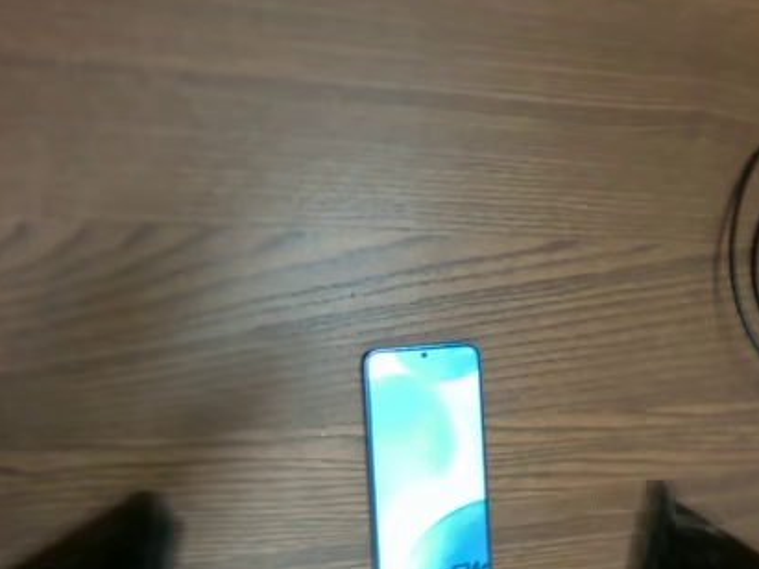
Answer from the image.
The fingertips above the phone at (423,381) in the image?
no

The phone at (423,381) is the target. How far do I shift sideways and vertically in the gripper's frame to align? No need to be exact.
right 0.01m; down 0.13m

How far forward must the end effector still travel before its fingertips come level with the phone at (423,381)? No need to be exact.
~0.25m

